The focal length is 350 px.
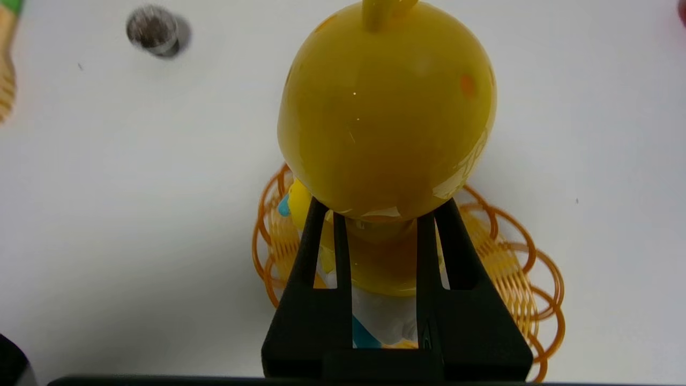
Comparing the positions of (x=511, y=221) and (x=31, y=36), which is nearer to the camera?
(x=511, y=221)

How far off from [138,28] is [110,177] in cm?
11.5

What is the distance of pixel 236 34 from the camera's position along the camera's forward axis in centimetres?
28.8

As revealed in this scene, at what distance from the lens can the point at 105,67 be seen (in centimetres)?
28.6

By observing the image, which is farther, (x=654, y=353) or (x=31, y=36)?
(x=31, y=36)

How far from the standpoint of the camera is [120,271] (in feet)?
0.845

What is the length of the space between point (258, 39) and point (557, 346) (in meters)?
0.324

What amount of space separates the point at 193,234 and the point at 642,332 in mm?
328

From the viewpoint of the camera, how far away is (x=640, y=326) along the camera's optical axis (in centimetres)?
24.0

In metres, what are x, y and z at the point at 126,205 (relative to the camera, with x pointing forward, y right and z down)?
(0.265, -0.168, 0.008)

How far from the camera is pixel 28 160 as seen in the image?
0.899 feet

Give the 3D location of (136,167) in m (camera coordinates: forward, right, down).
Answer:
(0.270, -0.164, -0.022)

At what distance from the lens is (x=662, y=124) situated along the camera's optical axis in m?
0.265

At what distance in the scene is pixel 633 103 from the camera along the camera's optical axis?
26.8 centimetres

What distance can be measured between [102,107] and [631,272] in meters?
0.423

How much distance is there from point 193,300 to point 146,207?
80 mm

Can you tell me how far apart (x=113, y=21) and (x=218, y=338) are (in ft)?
0.905

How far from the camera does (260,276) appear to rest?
252mm

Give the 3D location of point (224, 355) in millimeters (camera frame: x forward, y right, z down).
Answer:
(244, -86, 113)

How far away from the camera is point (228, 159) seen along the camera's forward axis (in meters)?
0.269

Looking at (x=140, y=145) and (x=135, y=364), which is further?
(x=140, y=145)
